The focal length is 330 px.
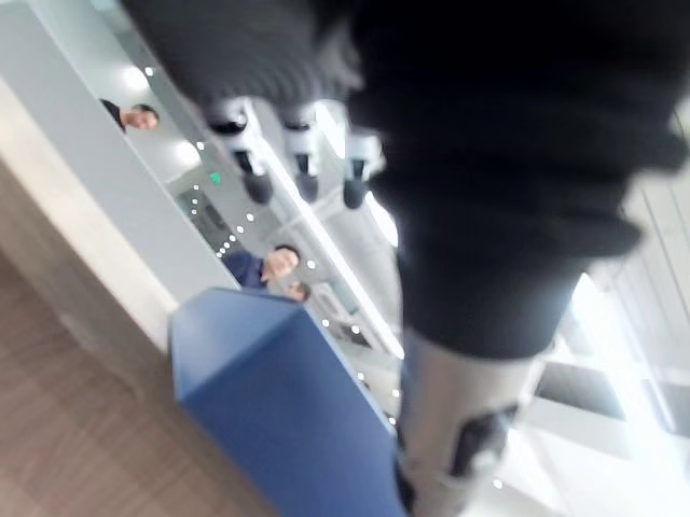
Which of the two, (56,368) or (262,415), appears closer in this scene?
(262,415)

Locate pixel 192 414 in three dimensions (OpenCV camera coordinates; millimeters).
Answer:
(-31, 29, 63)

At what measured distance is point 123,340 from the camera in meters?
0.088

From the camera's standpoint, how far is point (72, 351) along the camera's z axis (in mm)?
110

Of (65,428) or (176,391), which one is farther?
(65,428)

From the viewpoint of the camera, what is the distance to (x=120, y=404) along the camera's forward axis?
0.376 ft

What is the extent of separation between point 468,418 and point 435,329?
22 millimetres

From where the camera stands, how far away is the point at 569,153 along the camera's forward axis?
0.044 metres

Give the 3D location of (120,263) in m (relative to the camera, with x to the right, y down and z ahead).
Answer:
(-0.099, -0.001, 0.140)

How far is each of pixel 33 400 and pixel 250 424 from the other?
0.285ft

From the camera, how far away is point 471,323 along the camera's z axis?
5.4cm

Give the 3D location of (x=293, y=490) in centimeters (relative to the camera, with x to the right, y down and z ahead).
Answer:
(-1.4, 5.2, 7.5)

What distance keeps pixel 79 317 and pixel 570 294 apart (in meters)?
0.111

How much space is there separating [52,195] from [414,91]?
0.425 ft

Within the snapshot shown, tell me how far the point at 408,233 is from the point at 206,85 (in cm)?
4.7

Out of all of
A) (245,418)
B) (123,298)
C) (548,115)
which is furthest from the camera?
(123,298)

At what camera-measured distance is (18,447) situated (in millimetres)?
99

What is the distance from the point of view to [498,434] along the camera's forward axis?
0.234 ft

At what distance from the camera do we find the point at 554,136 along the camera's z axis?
0.140 feet

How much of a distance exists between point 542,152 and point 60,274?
10.6 centimetres

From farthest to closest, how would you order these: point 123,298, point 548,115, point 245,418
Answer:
point 123,298
point 245,418
point 548,115

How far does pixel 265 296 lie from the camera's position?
112mm

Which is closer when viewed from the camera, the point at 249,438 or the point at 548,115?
the point at 548,115
